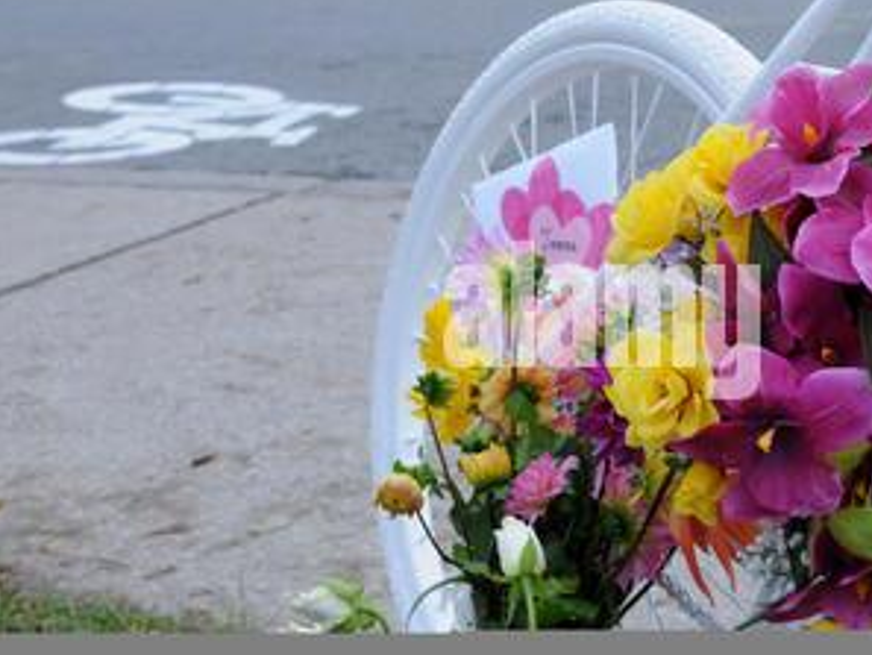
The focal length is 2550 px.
which is nearer, the white bicycle wheel or the yellow flower seen at 685,201
Answer in JSON. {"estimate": "yellow flower"}
What does the yellow flower seen at 685,201 measure lengthwise? I need it in feet. Answer in JSON. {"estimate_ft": 0.4}
Can I get the width of the white bicycle wheel? I need it in feet. Answer in JSON. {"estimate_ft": 1.8}
